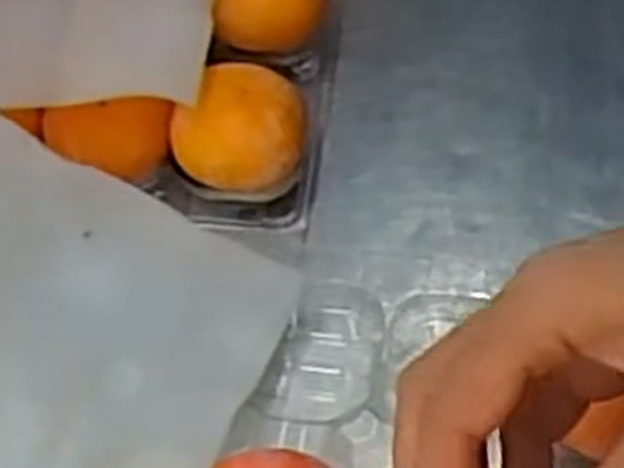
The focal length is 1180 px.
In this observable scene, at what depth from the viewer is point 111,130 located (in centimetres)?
46.2

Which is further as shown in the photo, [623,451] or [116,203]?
[116,203]

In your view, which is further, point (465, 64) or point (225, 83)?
point (465, 64)

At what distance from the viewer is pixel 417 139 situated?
1.643 ft

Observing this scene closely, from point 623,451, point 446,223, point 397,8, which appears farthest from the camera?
point 397,8

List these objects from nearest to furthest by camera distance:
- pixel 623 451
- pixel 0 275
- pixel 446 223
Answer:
pixel 623 451, pixel 0 275, pixel 446 223

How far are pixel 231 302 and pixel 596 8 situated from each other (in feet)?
0.713

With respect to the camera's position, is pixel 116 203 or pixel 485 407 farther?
pixel 116 203

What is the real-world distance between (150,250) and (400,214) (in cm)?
10.8

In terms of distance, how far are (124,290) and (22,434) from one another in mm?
61

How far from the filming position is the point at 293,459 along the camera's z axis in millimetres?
396

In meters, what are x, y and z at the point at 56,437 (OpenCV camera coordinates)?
(-0.088, 0.070, 0.413)

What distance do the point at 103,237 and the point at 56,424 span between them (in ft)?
0.224

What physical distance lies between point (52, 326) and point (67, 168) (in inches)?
2.24

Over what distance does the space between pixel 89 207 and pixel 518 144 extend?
7.15 inches

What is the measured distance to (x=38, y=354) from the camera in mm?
424

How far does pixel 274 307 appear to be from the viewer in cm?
44.2

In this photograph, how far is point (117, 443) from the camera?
0.411 metres

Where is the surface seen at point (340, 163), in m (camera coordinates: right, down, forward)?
(0.012, -0.030, 0.496)

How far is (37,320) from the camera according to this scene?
0.427m

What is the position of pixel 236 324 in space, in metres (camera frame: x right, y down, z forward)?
(-0.028, 0.033, 0.437)

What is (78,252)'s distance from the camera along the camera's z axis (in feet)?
1.418

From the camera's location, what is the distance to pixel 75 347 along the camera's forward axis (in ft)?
1.396
